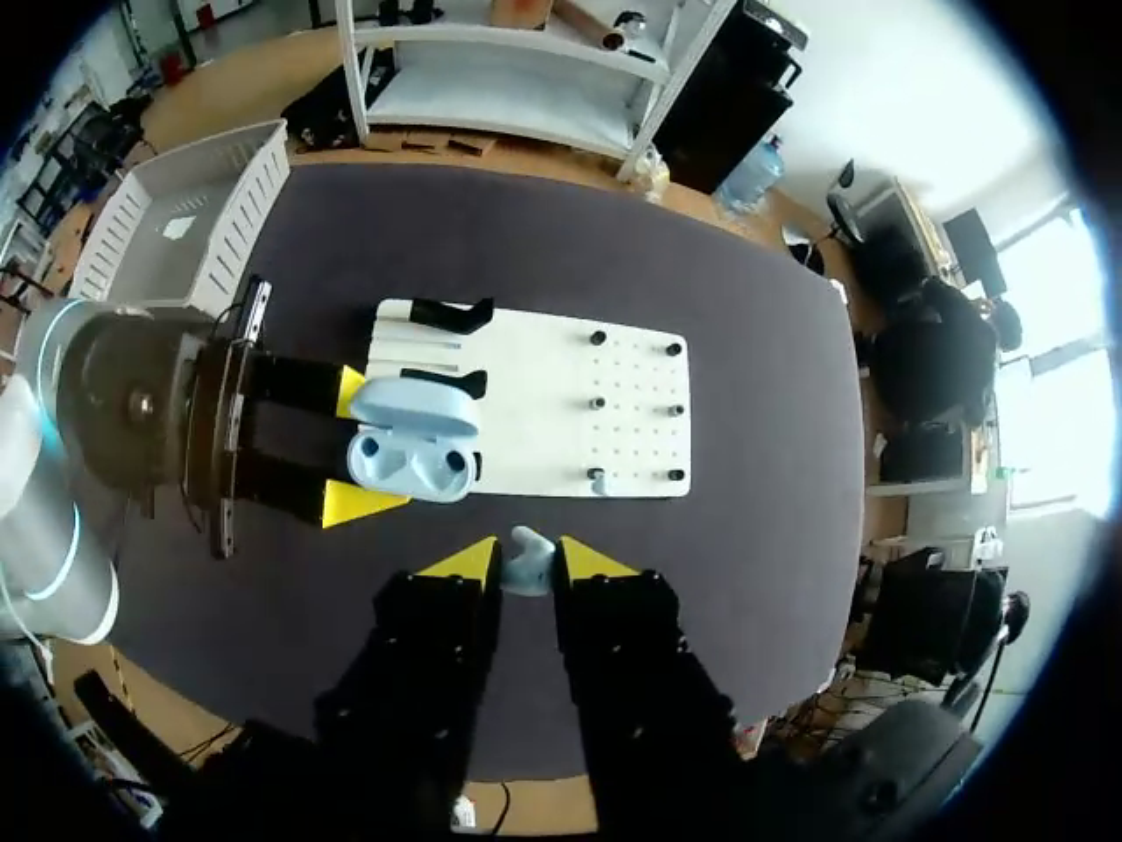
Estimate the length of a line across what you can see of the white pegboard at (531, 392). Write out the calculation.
True size: about 15.8 cm
Edges: (522, 494), (538, 314)
Size in pixels = sqrt((538 - 522)^2 + (494 - 314)^2) = 181 px
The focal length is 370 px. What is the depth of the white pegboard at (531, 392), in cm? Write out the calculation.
Depth = focal length * true size / size in pixels = 370 * 15.8 / 181 = 32.3 cm
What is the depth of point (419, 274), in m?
0.320
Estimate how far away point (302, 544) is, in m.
0.256
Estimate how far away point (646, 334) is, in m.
0.347
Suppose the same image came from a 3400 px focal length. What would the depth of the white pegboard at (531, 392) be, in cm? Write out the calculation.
Depth = focal length * true size / size in pixels = 3400 * 15.8 / 181 = 296.8 cm
